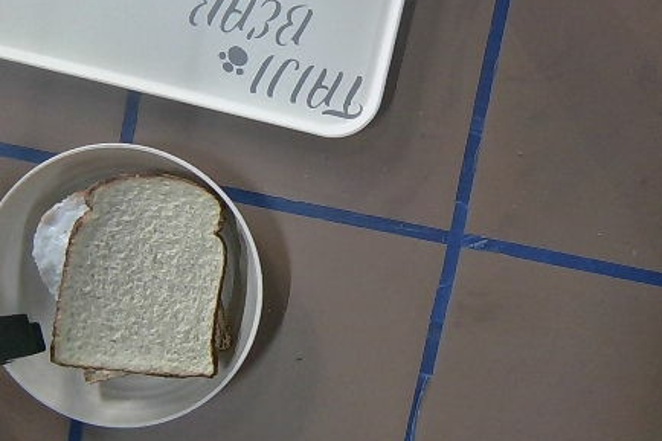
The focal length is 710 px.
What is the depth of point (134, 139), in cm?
50.8
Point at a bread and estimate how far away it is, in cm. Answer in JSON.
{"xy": [138, 307], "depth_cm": 48.3}
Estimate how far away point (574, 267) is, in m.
0.51
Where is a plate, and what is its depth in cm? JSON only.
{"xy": [127, 402], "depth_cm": 51.4}
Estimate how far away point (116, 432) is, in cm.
52.4
